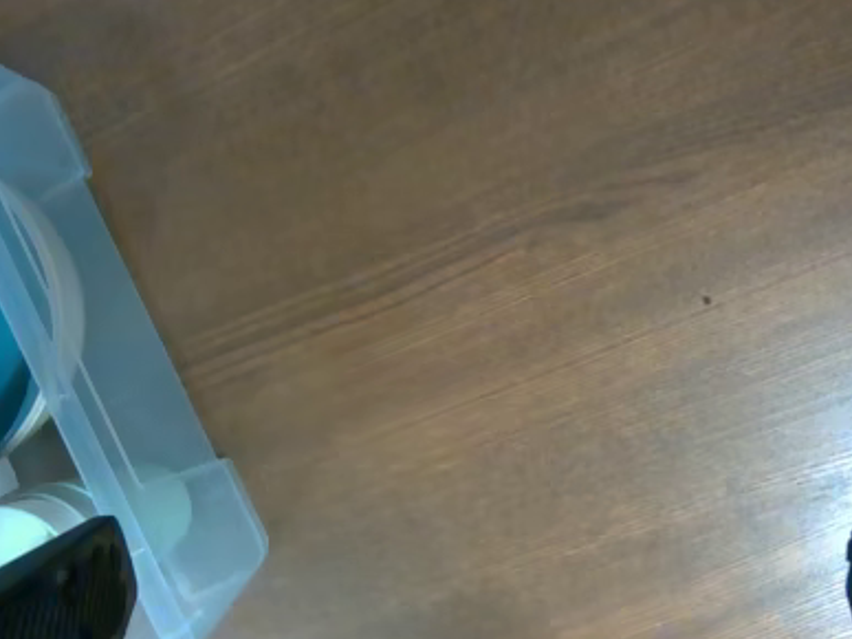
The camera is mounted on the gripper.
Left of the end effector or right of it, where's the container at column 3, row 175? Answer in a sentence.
Relative to my fingers, the container at column 3, row 175 is on my left.
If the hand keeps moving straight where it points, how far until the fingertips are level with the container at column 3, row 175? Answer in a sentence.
Along the gripper's pointing direction, the container at column 3, row 175 lies ahead of the fingertips by 30.3 cm.
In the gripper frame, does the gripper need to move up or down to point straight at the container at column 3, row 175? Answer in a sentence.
For pointing at the container at column 3, row 175, the required vertical shift in the gripper frame is down.
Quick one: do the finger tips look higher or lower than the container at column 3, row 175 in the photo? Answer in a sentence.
The finger tips are lower in the photo.
